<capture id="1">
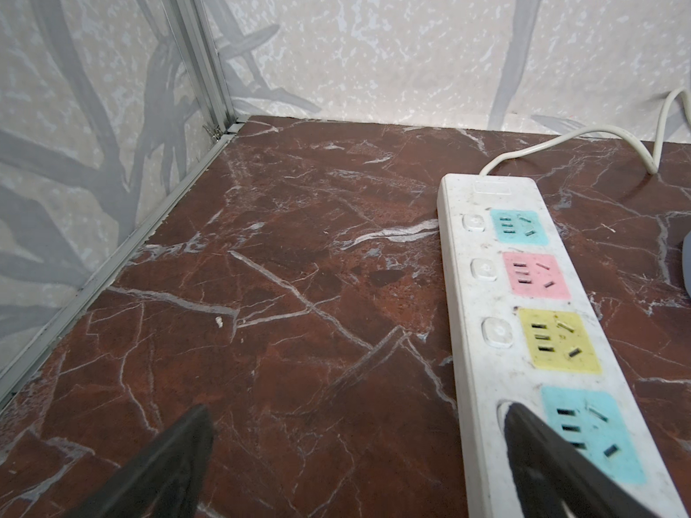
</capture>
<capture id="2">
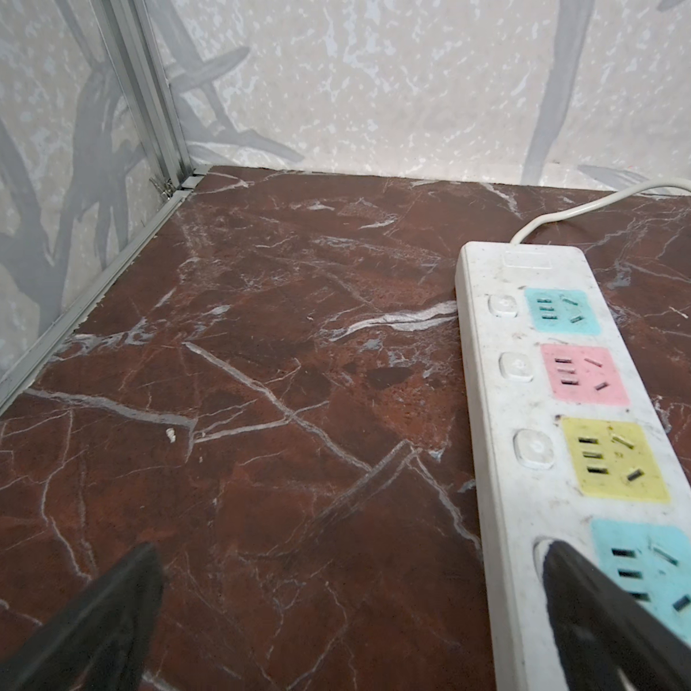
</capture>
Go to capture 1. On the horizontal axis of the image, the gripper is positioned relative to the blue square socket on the left.
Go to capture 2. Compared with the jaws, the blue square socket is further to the right in the image.
